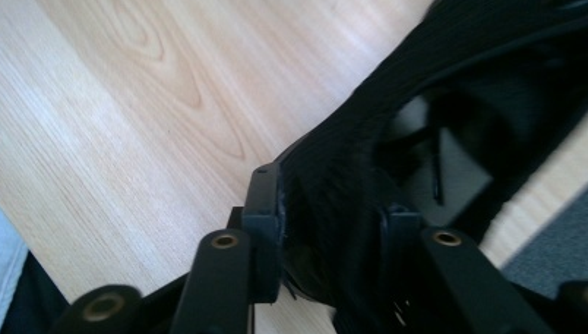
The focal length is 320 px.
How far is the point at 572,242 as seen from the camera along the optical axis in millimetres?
869

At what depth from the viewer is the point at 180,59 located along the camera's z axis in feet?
0.591

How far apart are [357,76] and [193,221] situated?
12.4 centimetres

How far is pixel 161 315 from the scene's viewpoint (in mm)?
63

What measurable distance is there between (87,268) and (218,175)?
85 millimetres

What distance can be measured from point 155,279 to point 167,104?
9.5 cm

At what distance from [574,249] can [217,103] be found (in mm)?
1087

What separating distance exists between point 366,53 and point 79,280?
20.2cm

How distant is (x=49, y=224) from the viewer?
16.7cm

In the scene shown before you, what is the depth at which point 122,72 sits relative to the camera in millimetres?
177

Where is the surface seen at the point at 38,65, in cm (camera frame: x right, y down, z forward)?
(-14.4, -5.7, 17.5)

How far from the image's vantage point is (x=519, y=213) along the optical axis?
183 mm

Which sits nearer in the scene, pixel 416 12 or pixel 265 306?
pixel 265 306

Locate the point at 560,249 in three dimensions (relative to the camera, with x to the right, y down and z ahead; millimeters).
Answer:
(722, 223, 866)

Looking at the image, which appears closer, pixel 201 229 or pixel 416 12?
pixel 201 229

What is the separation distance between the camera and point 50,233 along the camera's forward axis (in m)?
0.167

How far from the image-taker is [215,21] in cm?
18.3

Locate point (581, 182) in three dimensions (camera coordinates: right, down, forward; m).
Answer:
(0.167, 0.009, 0.186)

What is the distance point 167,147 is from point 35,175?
0.236 ft

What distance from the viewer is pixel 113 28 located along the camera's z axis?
18.0 centimetres

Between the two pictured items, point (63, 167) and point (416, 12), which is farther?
point (416, 12)
